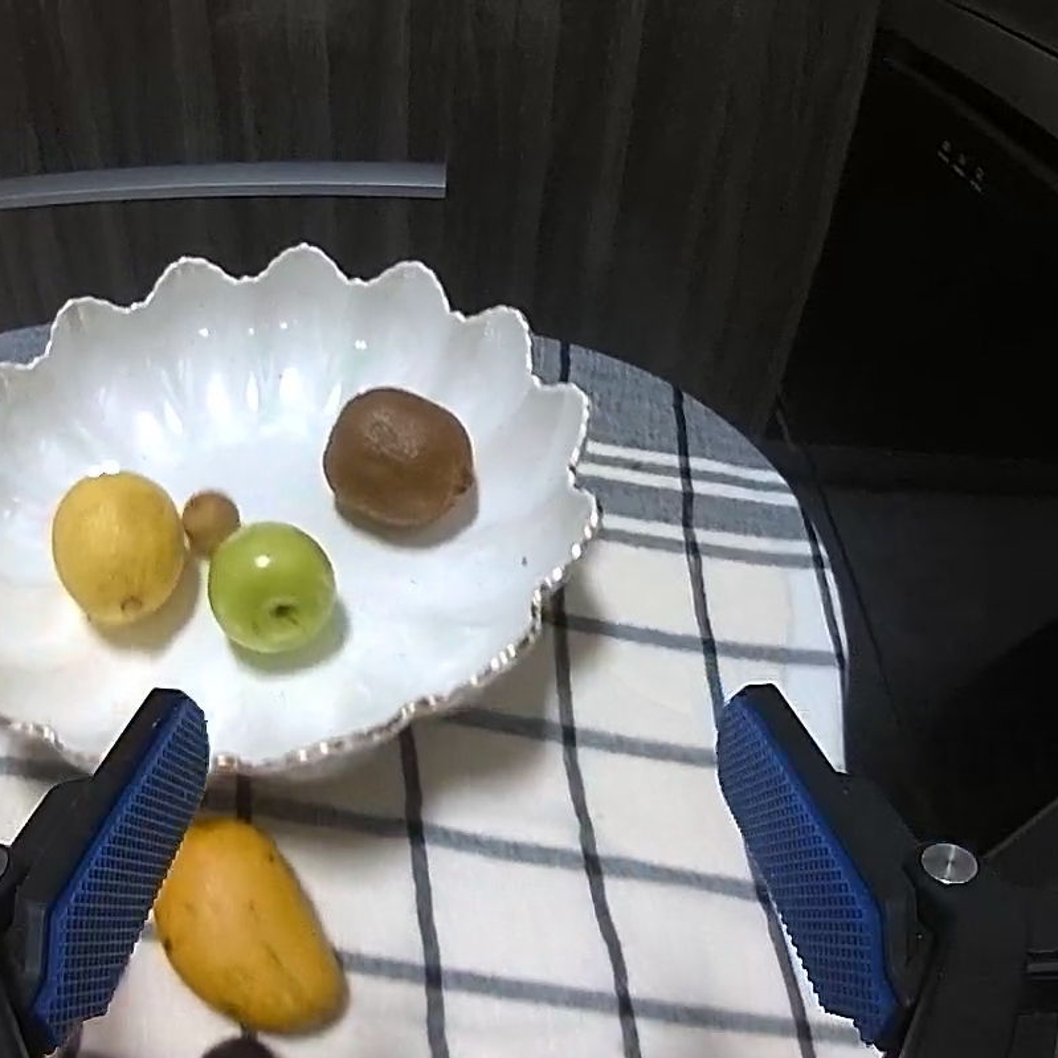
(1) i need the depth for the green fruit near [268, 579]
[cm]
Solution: Estimated at 27.9 centimeters.
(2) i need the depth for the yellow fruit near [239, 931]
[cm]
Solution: Estimated at 20.3 centimeters.
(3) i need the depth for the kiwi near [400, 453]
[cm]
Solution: Estimated at 32.1 centimeters.
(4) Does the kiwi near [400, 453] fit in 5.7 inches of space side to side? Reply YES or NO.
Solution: YES
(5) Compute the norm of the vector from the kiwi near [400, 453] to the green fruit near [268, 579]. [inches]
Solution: About 3.0 inches apart.
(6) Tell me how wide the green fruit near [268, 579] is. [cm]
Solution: Somewhere near 4.6 centimeters.
